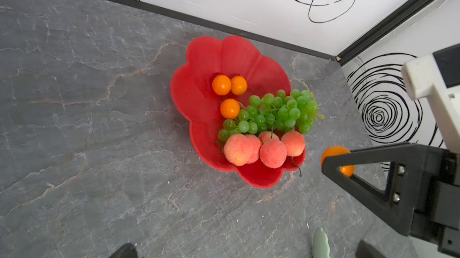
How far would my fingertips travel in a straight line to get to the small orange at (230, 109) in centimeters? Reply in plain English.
Close to 29.7 cm.
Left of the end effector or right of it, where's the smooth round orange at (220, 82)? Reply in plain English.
Going by the photo, left.
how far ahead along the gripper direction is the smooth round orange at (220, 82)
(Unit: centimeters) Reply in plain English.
Around 31.6 cm to go.
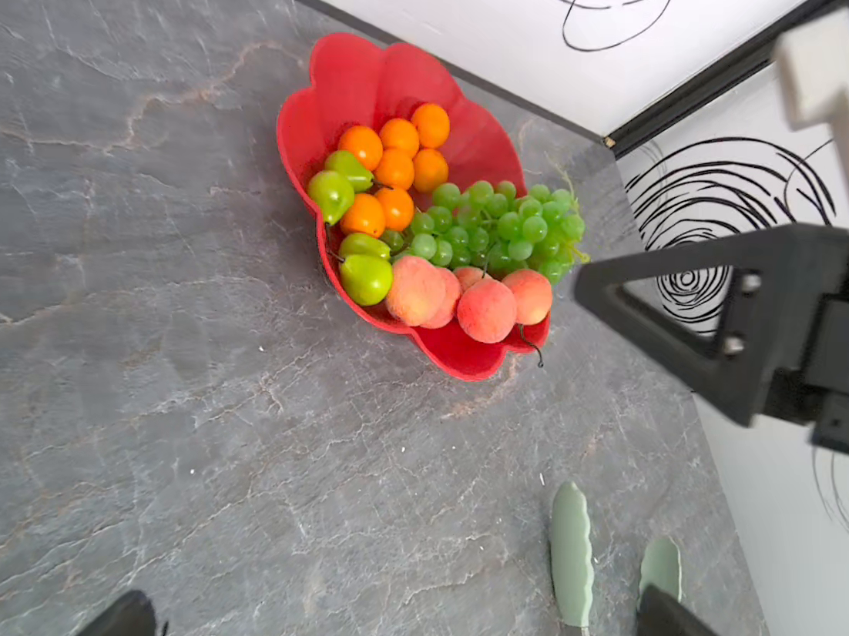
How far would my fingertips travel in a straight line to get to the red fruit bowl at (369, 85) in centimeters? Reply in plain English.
Close to 37.0 cm.
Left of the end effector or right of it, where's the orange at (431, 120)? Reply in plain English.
Going by the photo, right.
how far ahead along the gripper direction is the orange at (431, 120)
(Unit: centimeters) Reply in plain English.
Around 37.6 cm to go.
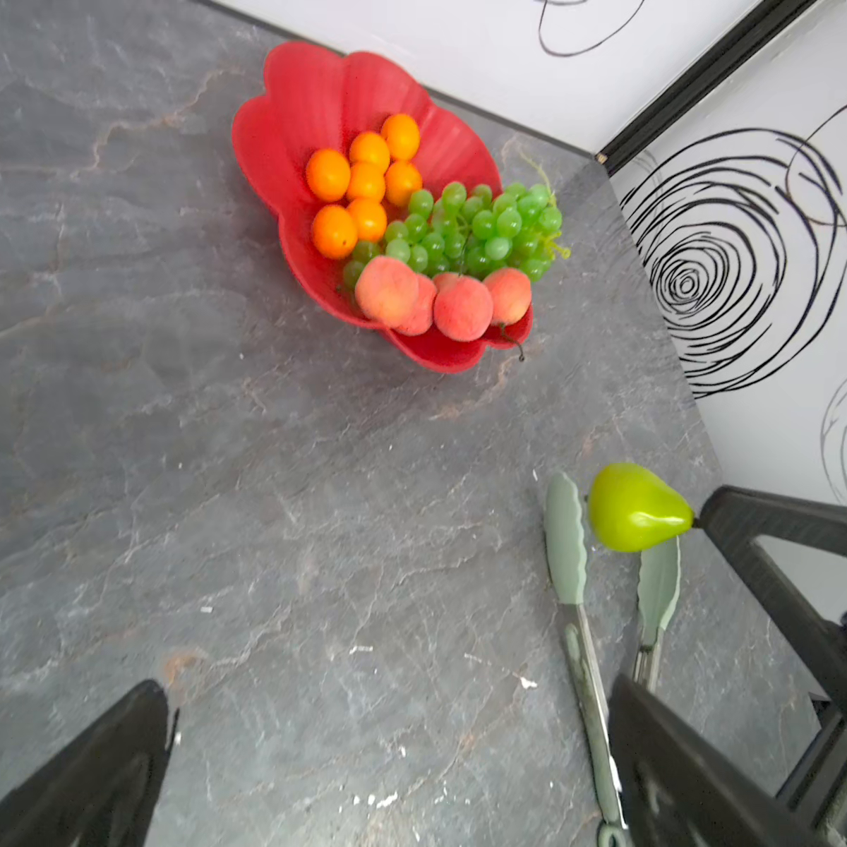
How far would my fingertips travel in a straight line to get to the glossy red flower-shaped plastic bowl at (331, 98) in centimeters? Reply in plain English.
Close to 39.3 cm.
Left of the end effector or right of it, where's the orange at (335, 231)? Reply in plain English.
Going by the photo, left.
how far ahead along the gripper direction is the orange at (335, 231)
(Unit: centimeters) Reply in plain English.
Around 29.2 cm to go.
